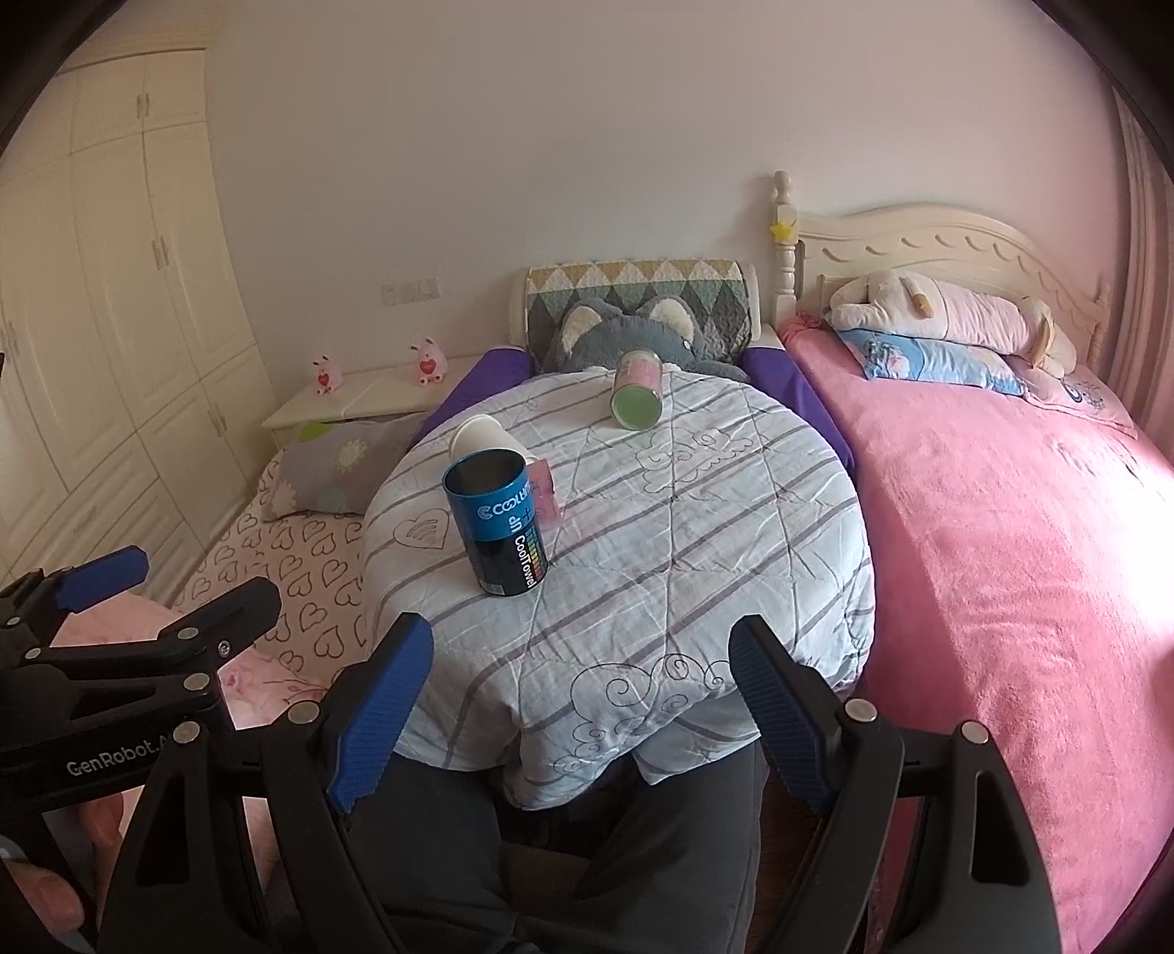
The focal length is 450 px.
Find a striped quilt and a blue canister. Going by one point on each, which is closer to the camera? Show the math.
Striped quilt: pixel (698, 521), depth ≈ 43.1 cm
Blue canister: pixel (486, 485), depth ≈ 35.2 cm
Compare the depths: 35.2 < 43.1
Closer: blue canister
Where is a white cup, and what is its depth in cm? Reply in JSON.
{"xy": [478, 432], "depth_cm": 48.6}
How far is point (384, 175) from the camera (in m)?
1.226
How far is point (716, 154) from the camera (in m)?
1.052
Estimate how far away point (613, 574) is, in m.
0.393
